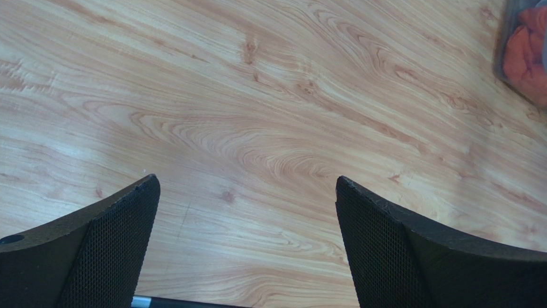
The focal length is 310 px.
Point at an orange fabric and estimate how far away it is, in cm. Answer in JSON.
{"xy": [522, 59], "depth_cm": 55.4}
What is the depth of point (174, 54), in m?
0.324
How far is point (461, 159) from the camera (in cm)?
51.9
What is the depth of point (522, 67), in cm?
55.5
